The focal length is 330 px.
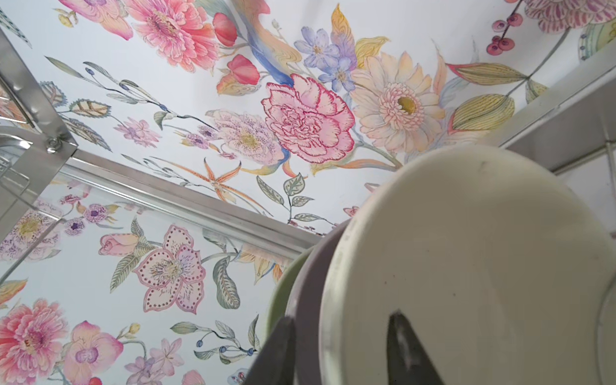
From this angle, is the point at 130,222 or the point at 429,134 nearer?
the point at 429,134

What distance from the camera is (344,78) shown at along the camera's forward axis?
1.121 ft

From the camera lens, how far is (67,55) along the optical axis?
465 mm

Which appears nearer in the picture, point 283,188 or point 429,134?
point 429,134

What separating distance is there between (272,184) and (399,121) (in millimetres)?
302

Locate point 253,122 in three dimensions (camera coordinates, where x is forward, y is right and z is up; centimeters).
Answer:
(46.7, -7.6, 9.5)

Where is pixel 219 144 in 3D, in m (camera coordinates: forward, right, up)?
(0.547, -0.140, 0.077)

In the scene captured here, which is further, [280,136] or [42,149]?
[280,136]

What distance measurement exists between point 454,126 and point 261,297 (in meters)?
0.60

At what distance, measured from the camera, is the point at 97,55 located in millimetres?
445

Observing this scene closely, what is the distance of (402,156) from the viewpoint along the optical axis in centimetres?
41.1

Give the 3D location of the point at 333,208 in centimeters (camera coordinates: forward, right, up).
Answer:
(60.7, 4.8, -2.2)

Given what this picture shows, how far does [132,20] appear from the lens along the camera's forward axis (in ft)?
1.21

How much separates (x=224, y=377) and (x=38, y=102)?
64.0cm

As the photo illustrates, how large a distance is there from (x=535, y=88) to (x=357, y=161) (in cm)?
23.8

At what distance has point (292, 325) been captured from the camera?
95mm

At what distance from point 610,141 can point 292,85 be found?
302mm

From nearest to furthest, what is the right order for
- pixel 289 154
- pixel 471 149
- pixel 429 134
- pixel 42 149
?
pixel 471 149, pixel 42 149, pixel 429 134, pixel 289 154

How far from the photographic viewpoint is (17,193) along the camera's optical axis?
10.52 inches

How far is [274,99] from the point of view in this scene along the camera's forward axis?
411 mm

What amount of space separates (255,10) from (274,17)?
1.9 centimetres

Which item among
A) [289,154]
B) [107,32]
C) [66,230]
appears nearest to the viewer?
[107,32]

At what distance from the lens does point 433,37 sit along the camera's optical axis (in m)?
0.27
